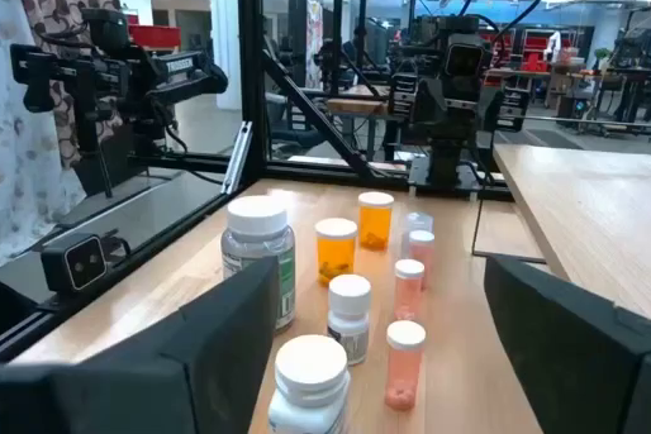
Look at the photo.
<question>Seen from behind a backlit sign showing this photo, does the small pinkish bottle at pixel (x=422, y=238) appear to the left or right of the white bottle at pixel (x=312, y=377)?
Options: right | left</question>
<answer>left</answer>
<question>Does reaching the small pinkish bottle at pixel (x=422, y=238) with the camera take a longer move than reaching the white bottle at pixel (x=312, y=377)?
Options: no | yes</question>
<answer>yes</answer>
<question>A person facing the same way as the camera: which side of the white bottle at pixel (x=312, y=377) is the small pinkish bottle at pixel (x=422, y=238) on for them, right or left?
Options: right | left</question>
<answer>right</answer>
